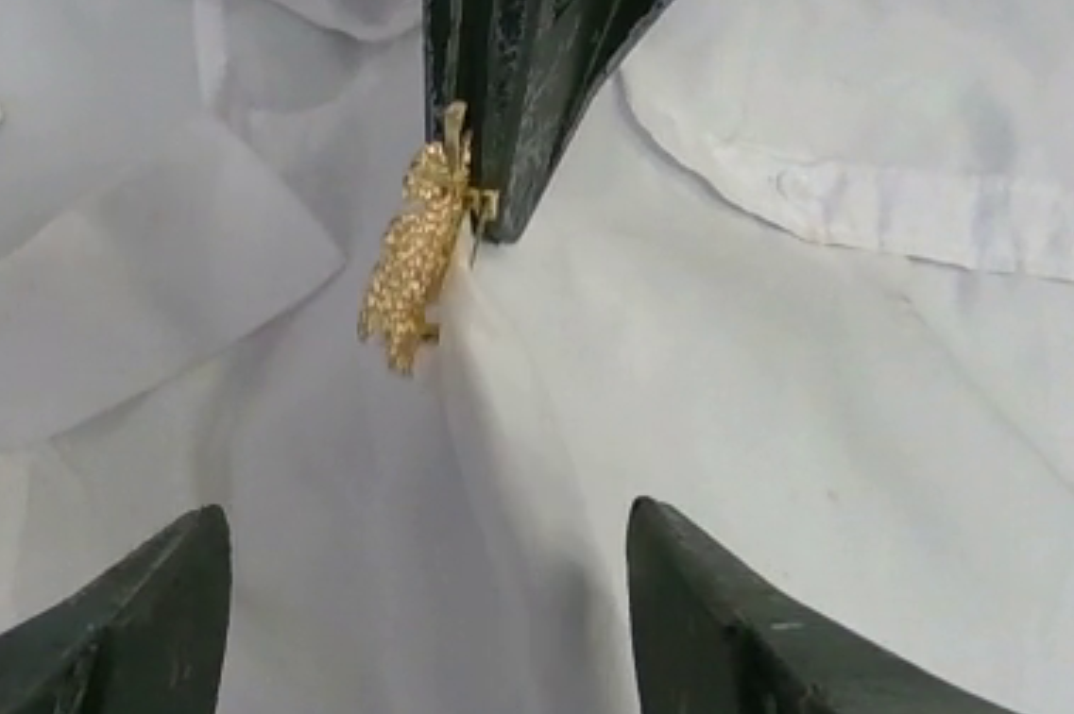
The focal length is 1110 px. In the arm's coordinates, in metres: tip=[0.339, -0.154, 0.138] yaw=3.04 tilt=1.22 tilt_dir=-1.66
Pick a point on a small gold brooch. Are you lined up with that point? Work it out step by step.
Small gold brooch: pixel (409, 276)
Going straight down, the gripper lands at: (456, 643)
Error right in the picture ≈ -0.003 m
Error up in the picture ≈ 0.039 m
Picture right, in the arm's axes = (cos(yaw), sin(yaw)) = (cos(3.04), sin(3.04)) = (-0.995, 0.101)
Picture up, in the arm's axes = (-sin(yaw), cos(yaw)) = (-0.101, -0.995)
Move = error right × picture right + error up × picture up = -0.003 × (-0.995, 0.101) + 0.039 × (-0.101, -0.995) = (-0.001, -0.039) m
Goal = tip + move = (0.339, -0.154) + (-0.001, -0.039) = (0.338, -0.193) m
Distance to move = √((-0.001)² + (-0.039)²) = 0.039 m
Lined up (within 0.02 m)? 0.039 ≥ 0.02, so no
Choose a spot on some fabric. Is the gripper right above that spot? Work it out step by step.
Fabric: pixel (1052, 488)
Going straight down, the gripper lands at: (456, 643)
Error right in the picture ≈ 0.149 m
Error up in the picture ≈ 0.037 m
Picture right, in the arm's axes = (cos(yaw), sin(yaw)) = (cos(3.04), sin(3.04)) = (-0.995, 0.101)
Picture up, in the arm's axes = (-sin(yaw), cos(yaw)) = (-0.101, -0.995)
Move = error right × picture right + error up × picture up = 0.149 × (-0.995, 0.101) + 0.037 × (-0.101, -0.995) = (-0.152, -0.022) m
Goal = tip + move = (0.339, -0.154) + (-0.152, -0.022) = (0.187, -0.176) m
Distance to move = √((-0.152)² + (-0.022)²) = 0.154 m
Lined up (within 0.02 m)? 0.154 ≥ 0.02, so no
